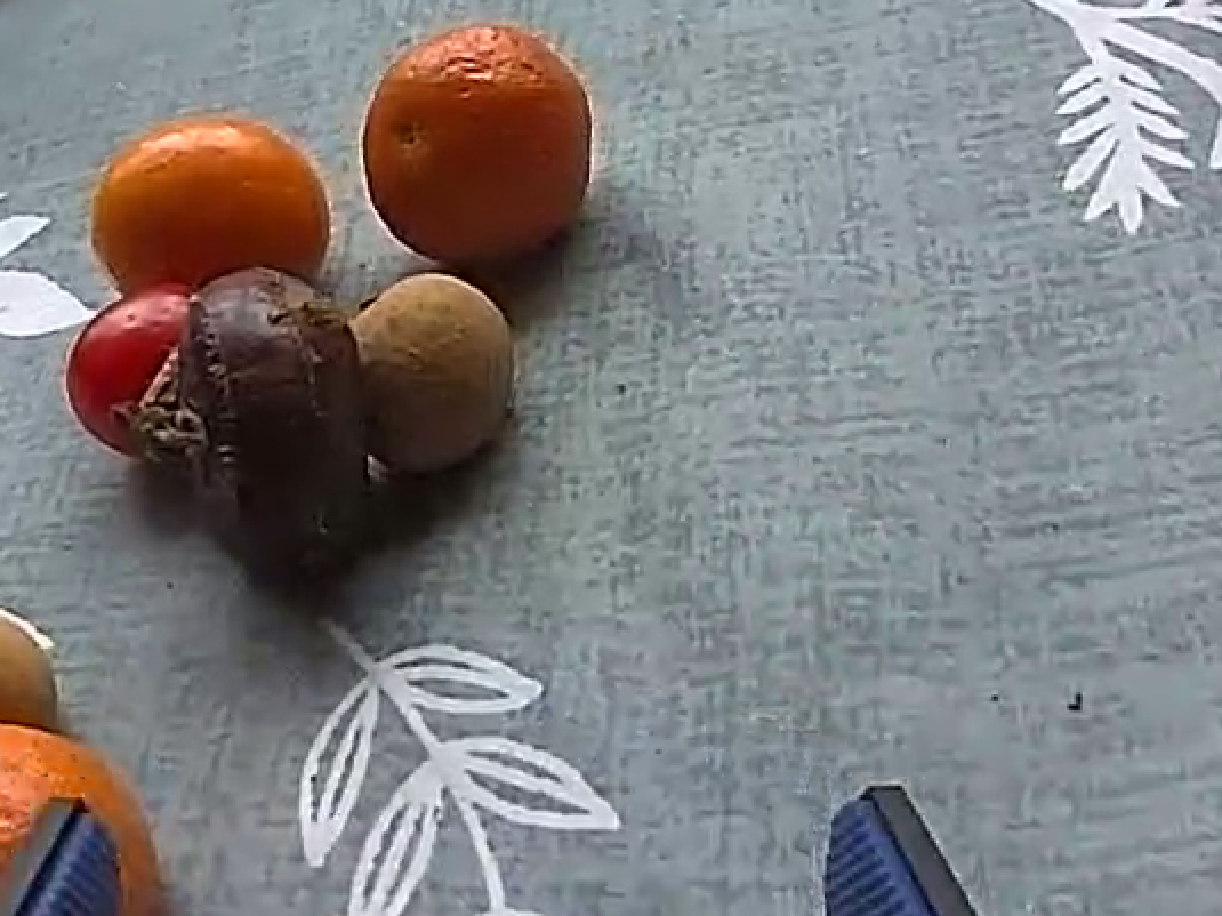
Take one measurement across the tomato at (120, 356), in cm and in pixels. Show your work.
True size ≈ 2.4 cm
Edges: (87, 430), (150, 291)
Size in pixels = sqrt((150 - 87)^2 + (430 - 291)^2) = 153 px
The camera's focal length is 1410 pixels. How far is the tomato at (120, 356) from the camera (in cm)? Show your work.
Distance from the camera = focal length * true size / size in pixels = 1410 * 2.4 / 153 = 22.1 cm
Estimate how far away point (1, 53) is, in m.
0.368
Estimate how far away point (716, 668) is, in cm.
16.5
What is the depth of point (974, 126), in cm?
21.4
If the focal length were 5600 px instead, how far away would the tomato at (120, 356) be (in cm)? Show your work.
Distance from the camera = focal length * true size / size in pixels = 5600 * 2.4 / 153 = 87.8 cm
